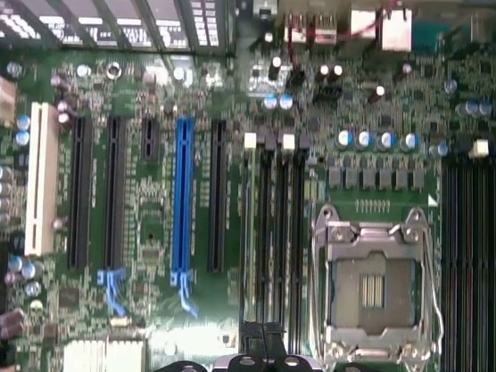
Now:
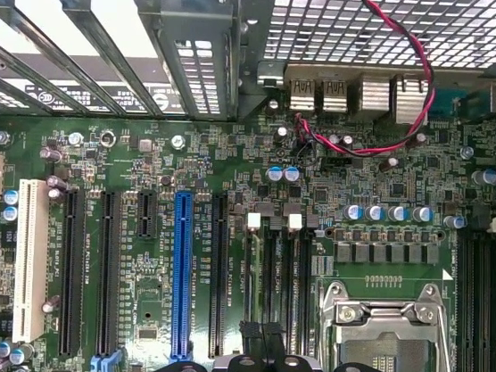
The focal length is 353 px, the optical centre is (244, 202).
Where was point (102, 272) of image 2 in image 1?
[108, 194]
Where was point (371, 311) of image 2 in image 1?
[360, 232]
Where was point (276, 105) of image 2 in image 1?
[271, 38]
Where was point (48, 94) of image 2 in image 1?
[59, 18]
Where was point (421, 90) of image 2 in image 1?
[405, 18]
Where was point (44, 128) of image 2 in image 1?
[54, 61]
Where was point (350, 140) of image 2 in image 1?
[340, 71]
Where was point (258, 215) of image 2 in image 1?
[254, 135]
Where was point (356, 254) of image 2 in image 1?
[346, 180]
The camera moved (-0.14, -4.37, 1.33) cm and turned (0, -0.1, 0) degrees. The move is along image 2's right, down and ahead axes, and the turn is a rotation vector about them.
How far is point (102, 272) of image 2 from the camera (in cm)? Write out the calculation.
Same point in image 1: (108, 194)
Lens distortion: small
Corrected for the turn = (108, 194) rotated by (0, 0.1, 0) degrees = (109, 194)
Parallax in y = 194 − 272 = -78 px
Pixels from centre = 194 − 202 = -8 px
Depth = (focal length × move down − pixels from centre × move ahead) ÷ parallax = (353 × (-4.37) − (-8) × 1.33) ÷ (-78) = (-1542.61 − (-10.64)) ÷ (-78) = -1531.97 ÷ (-78) = 19.6 cm
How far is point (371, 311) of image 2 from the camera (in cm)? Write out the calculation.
Same point in image 1: (360, 232)
Lens distortion: small
Corrected for the turn = (360, 232) rotated by (0, 0.1, 0) degrees = (361, 232)
Parallax in y = 232 − 311 = -79 px
Pixels from centre = 232 − 202 = 30 px
Depth = (focal length × move down − pixels from centre × move ahead) ÷ parallax = (353 × (-4.37) − 30 × 1.33) ÷ (-79) = (-1542.61 − 39.9) ÷ (-79) = -1582.51 ÷ (-79) = 20.0 cm
